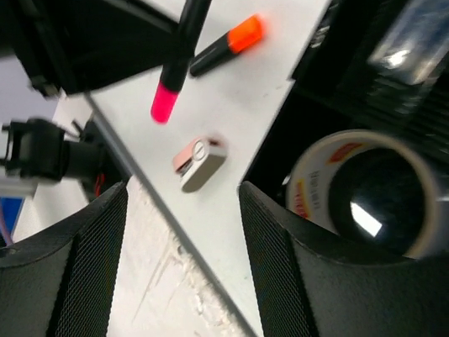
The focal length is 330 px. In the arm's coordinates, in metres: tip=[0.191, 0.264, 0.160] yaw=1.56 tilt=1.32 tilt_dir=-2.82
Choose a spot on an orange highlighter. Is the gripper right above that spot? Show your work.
Orange highlighter: pixel (248, 34)
Spot straight below the gripper: (344, 200)
Error right in the image: about -0.067 m
Error up in the image: about 0.164 m
Image right, in the arm's axes = (cos(yaw), sin(yaw)) = (cos(1.56), sin(1.56)) = (0.011, 1.000)
Image up, in the arm's axes = (-sin(yaw), cos(yaw)) = (-1.000, 0.011)
Move = error right * image right + error up * image up = -0.067 * (0.011, 1.000) + 0.164 * (-1.000, 0.011) = (-0.165, -0.065) m
New position = tip + move = (0.191, 0.264) + (-0.165, -0.065) = (0.026, 0.199) m
Distance to move = sqrt((-0.165)^2 + (-0.065)^2) = 0.177 m
Lined up (within 0.02 m)? 0.177 >= 0.02, so no
